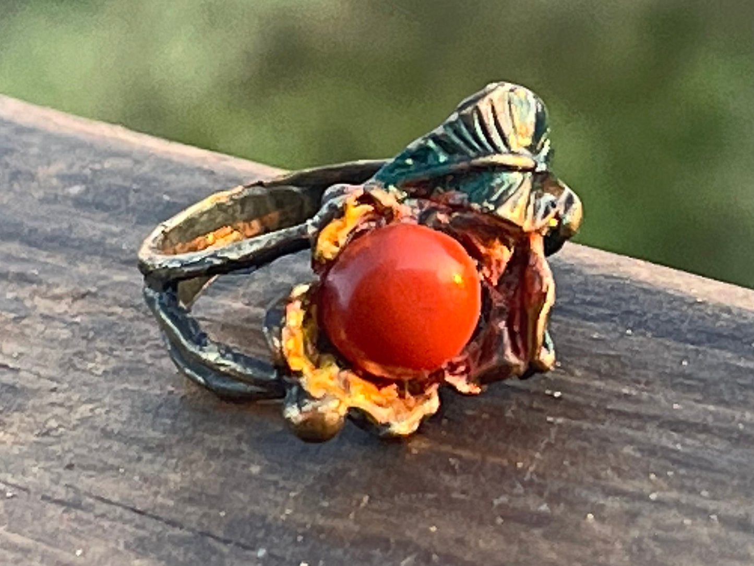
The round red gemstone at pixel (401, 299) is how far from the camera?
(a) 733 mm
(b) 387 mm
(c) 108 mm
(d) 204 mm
c
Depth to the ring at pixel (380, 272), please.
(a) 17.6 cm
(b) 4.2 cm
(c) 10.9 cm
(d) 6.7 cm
c
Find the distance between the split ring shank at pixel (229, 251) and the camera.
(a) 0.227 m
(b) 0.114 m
b
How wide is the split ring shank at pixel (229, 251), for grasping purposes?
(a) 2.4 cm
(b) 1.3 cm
b
